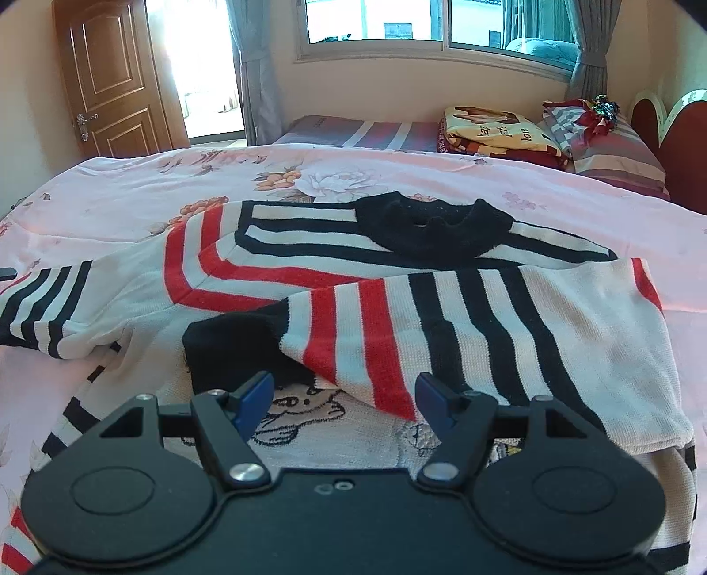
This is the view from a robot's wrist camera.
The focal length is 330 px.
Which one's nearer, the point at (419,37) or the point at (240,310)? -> the point at (240,310)
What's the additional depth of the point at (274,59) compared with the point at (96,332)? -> ~4.3 feet
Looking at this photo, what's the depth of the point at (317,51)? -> ~4.9 feet
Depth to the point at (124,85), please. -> ~4.9 feet
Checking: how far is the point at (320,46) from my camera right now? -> ~4.8 feet
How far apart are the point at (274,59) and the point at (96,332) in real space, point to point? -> ~6.5 feet
